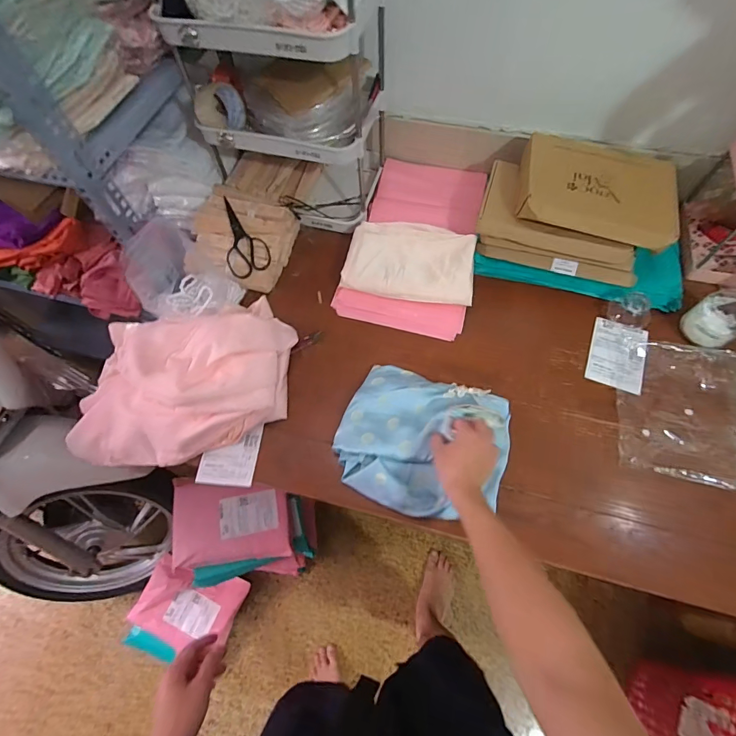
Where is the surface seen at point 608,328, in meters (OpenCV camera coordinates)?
(0.497, -0.084, 0.821)

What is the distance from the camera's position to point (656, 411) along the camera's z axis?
0.727 metres

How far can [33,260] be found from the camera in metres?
1.073

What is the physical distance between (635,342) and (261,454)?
765 mm

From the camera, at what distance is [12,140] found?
555 millimetres

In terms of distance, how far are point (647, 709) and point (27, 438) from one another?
164.3 centimetres

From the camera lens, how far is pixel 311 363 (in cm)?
81.3

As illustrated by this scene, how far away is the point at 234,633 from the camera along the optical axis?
1.284 metres

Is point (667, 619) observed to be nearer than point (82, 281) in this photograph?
No

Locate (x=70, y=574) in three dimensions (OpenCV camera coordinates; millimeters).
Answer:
(-868, 600, 1204)

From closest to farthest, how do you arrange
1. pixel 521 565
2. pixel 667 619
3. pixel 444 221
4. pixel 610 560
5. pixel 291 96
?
pixel 521 565 → pixel 610 560 → pixel 291 96 → pixel 444 221 → pixel 667 619

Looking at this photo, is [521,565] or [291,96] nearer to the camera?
[521,565]

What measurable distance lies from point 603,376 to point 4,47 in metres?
1.053

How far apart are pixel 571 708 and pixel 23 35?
96.3 cm

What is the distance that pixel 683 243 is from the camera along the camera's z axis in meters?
0.873

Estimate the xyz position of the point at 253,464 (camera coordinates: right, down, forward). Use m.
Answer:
(-0.209, 0.174, 0.743)

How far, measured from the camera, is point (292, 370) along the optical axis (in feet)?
2.628

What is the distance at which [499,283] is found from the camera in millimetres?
889

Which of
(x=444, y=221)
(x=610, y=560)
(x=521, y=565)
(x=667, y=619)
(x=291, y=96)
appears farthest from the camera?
(x=667, y=619)

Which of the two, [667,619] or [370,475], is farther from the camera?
[667,619]

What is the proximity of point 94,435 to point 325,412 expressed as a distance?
0.424 meters

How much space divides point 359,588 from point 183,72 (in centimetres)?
144.7

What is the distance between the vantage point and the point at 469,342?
829mm
